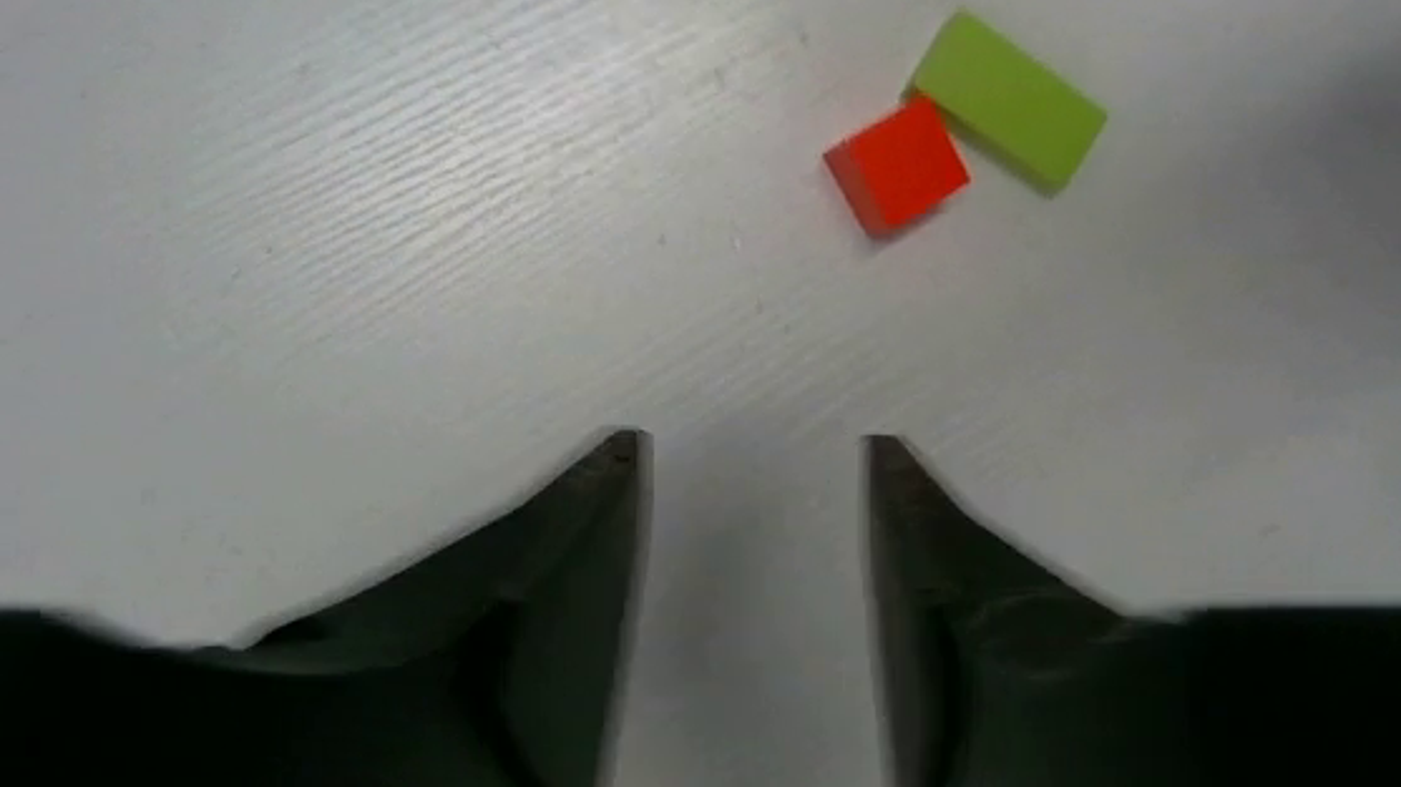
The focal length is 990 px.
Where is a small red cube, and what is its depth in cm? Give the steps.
Position in the image: (896, 169)
Edges: (849, 199), (950, 138)
Apparent size = sqrt((950 - 849)**2 + (199 - 138)**2) = 118 px
Actual size ~ 2.9 cm
Depth = focal length * actual size / apparent size = 990 * 2.9 / 118 = 24.3 cm
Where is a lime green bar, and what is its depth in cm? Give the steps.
Position in the image: (1037, 121)
Edges: (931, 46), (1082, 156)
Apparent size = sqrt((1082 - 931)**2 + (156 - 46)**2) = 187 px
Actual size ~ 5.0 cm
Depth = focal length * actual size / apparent size = 990 * 5.0 / 187 = 26.5 cm
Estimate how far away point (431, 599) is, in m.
0.08
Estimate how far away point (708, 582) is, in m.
0.26
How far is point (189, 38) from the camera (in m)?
0.23
